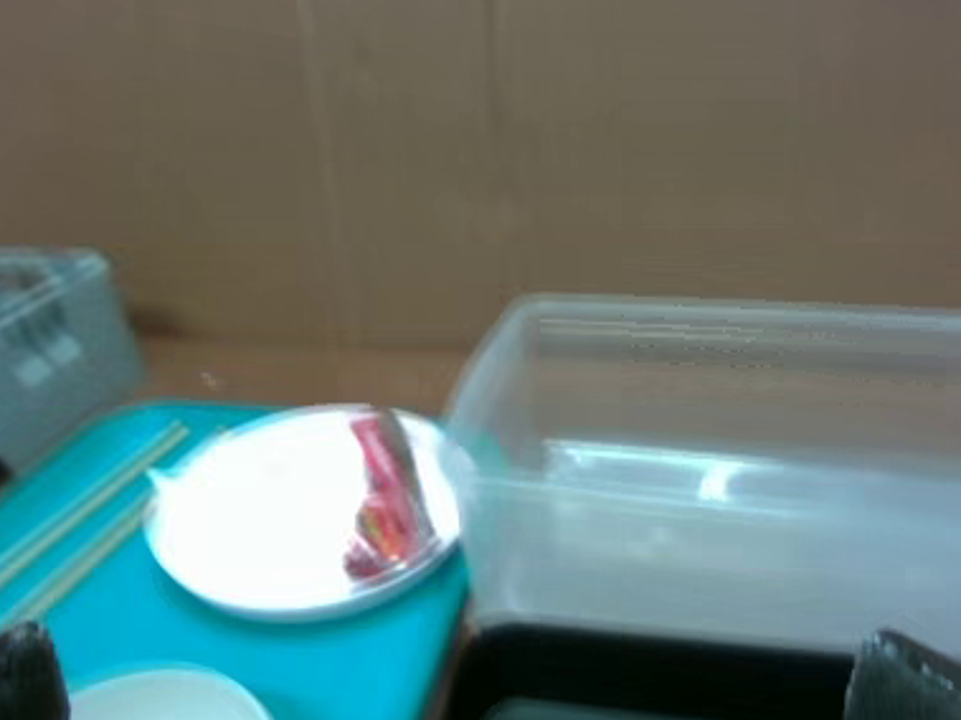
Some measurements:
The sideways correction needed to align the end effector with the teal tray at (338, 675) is 5.4cm to the left.
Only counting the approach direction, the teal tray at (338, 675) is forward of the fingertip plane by 21.5cm.
